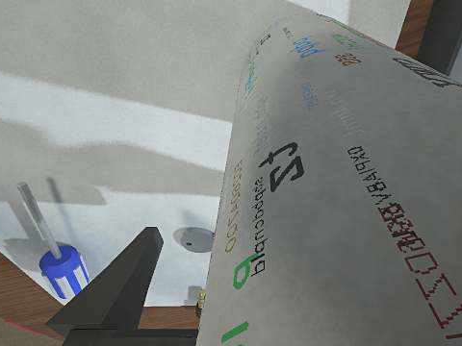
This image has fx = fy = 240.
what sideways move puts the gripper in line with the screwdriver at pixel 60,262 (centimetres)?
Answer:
13 to the left
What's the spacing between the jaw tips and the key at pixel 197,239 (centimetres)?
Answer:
5
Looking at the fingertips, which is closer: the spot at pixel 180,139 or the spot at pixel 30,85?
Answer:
spot at pixel 180,139
